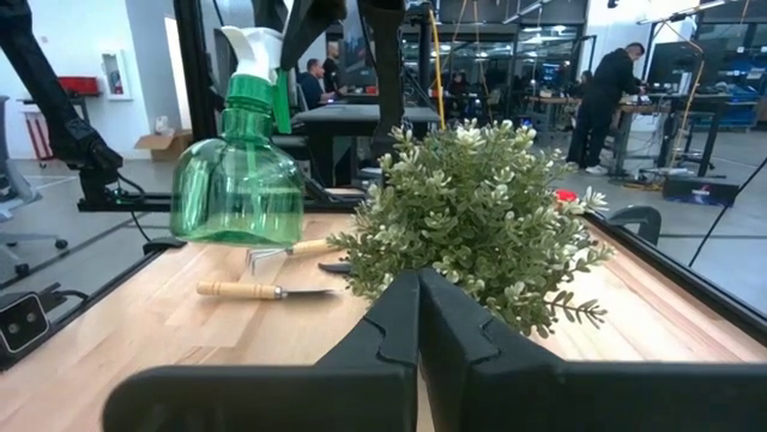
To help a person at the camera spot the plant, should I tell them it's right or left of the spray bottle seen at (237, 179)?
right
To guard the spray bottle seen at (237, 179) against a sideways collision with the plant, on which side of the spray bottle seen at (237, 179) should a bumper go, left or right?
right
